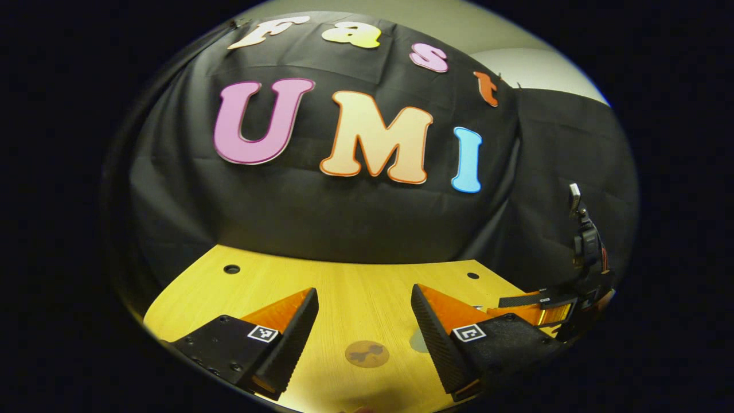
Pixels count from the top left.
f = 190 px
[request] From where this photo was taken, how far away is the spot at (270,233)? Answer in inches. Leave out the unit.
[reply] 20.3
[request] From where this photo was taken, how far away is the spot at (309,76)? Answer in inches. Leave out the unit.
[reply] 15.9
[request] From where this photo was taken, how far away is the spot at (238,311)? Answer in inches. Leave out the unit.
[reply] 10.7
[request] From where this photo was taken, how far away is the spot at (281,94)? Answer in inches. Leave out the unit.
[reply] 15.4
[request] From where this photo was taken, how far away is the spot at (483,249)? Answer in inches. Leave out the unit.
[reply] 29.6
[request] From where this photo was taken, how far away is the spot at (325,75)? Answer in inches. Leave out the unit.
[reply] 16.5
